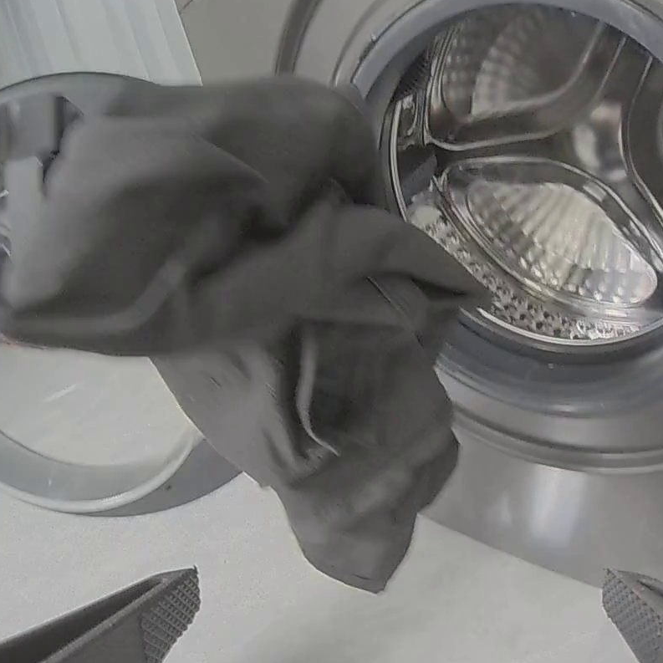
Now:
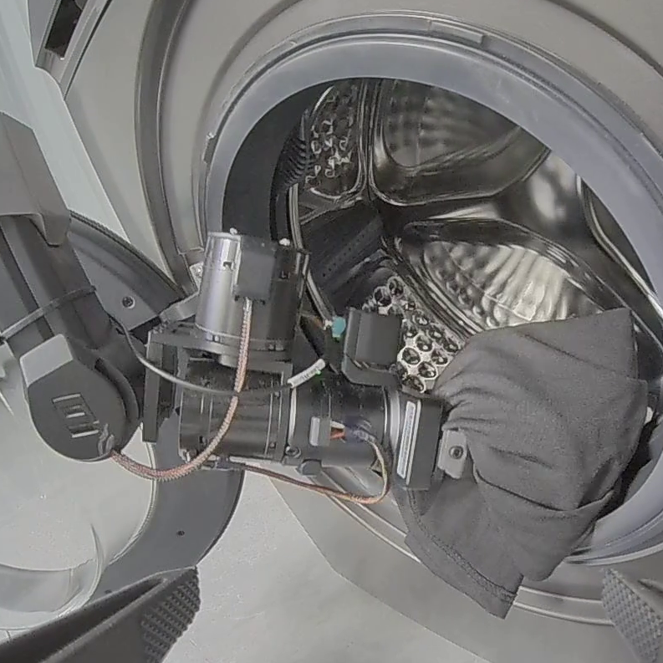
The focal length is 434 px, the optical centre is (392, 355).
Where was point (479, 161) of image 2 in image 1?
[533, 110]
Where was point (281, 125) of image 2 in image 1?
[421, 44]
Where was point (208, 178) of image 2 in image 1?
[357, 75]
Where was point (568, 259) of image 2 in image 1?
[603, 196]
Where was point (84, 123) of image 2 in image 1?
[203, 31]
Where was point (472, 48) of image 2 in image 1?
out of view
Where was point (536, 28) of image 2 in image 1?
out of view
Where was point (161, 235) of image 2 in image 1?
hidden
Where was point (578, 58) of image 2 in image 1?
out of view
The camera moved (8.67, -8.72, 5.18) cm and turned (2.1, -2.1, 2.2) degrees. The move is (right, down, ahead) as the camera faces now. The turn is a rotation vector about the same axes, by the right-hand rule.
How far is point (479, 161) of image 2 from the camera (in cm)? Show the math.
In image 1: (533, 110)
Lens distortion: too large to triangulate
Estimated depth ~ 43.6 cm
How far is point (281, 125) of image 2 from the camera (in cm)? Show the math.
In image 1: (421, 44)
Lens distortion: too large to triangulate
Estimated depth ~ 21.4 cm
